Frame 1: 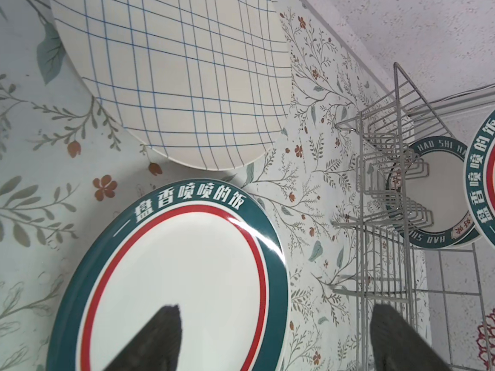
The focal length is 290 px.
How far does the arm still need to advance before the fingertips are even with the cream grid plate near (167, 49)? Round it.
20 centimeters
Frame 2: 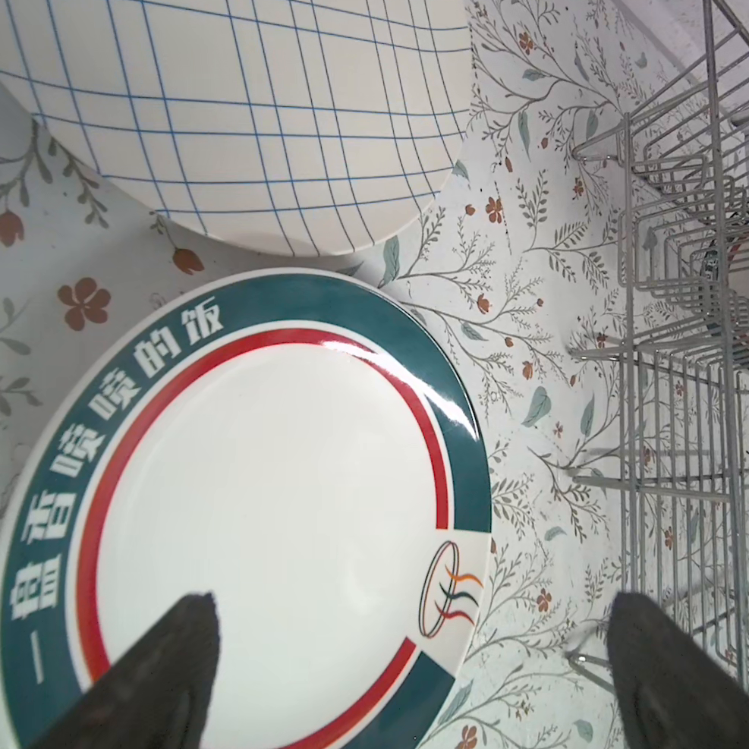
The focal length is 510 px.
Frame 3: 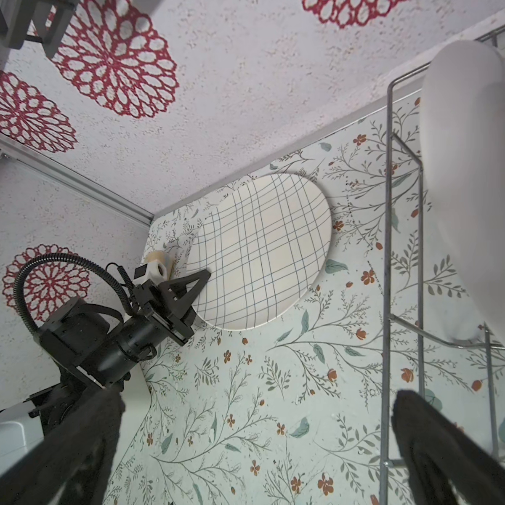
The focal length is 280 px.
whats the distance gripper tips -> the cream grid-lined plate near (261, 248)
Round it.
38 centimeters
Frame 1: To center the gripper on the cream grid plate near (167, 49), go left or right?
Left
